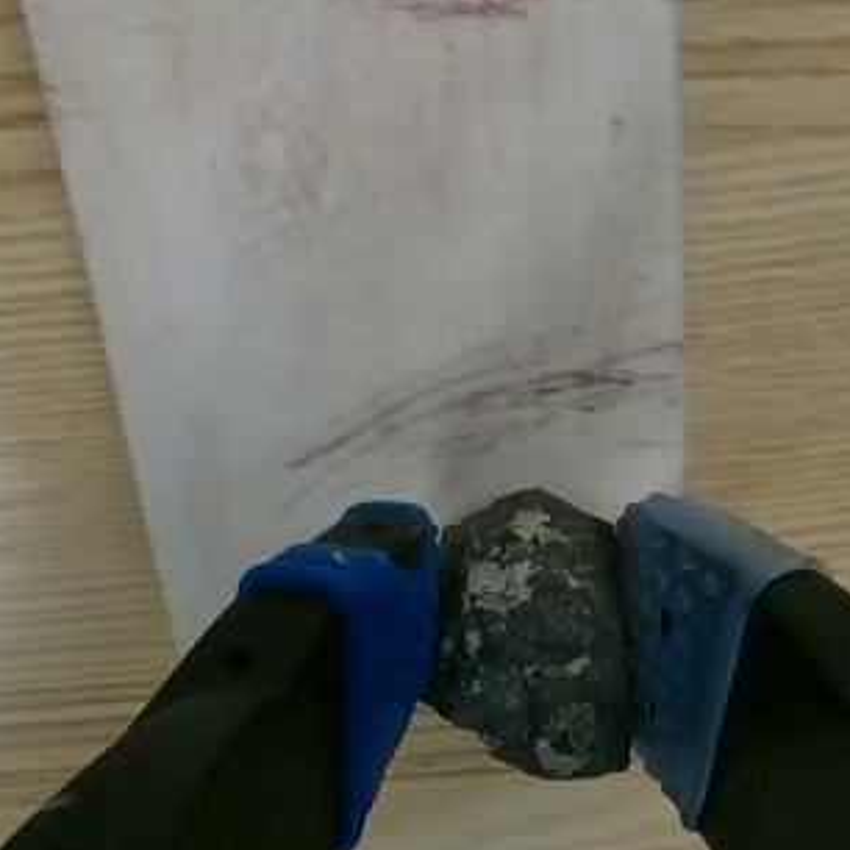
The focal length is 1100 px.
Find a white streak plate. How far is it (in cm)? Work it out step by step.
Pixel: (362, 220)
Opposite edges: (84, 250), (679, 237)
Size in the image = √((679 - 84)² + (250 - 237)²) = 595 px
Actual size ≈ 5.8 cm
Distance from the camera = focal length × actual size / size in the image = 1100 × 5.8 / 595 = 10.7 cm
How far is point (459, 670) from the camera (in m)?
0.130
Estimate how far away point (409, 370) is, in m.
0.110
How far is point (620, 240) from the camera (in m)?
0.106
